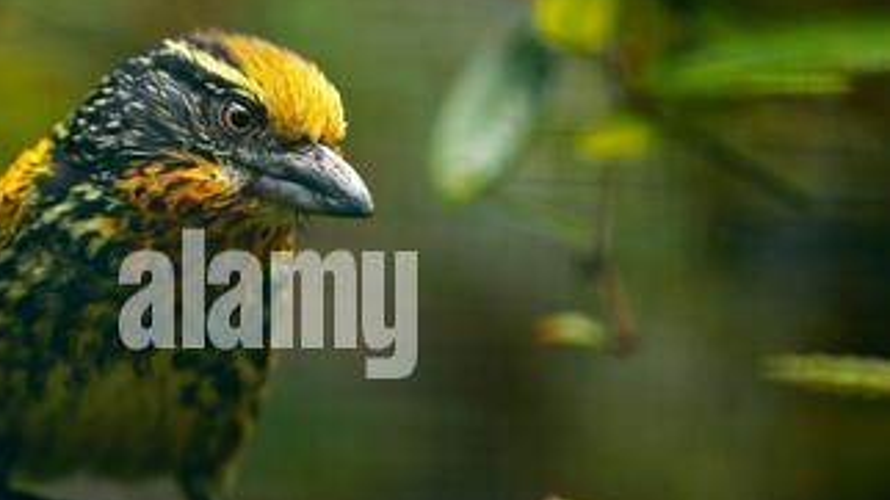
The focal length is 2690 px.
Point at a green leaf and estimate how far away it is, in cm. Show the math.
Pixel: (490, 114)
Edges: (446, 197), (532, 34)
Apparent size = sqrt((532 - 446)**2 + (197 - 34)**2) = 184 px
Real size ~ 3.6 cm
Distance = focal length * real size / apparent size = 2690 * 3.6 / 184 = 52.6 cm
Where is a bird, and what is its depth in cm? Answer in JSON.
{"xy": [67, 285], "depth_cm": 49.6}
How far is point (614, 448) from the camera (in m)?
0.630
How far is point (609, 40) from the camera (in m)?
0.521
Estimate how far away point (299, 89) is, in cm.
47.2
